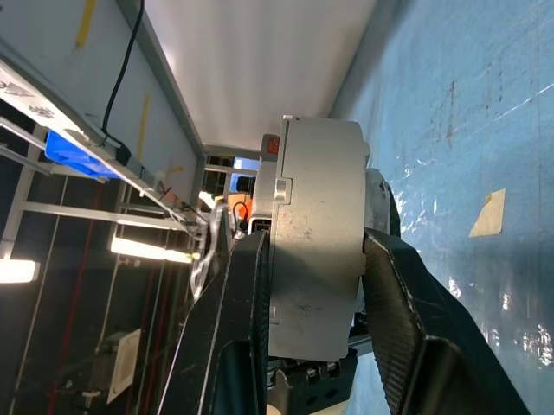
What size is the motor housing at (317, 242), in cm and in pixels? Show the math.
True size: about 7.0 cm
Opposite edges: (314, 359), (321, 118)
Size in the image = sqrt((321 - 314)^2 + (359 - 118)^2) = 241 px
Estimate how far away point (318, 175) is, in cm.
9.4
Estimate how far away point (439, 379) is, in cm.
6.1
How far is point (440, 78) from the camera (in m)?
0.289
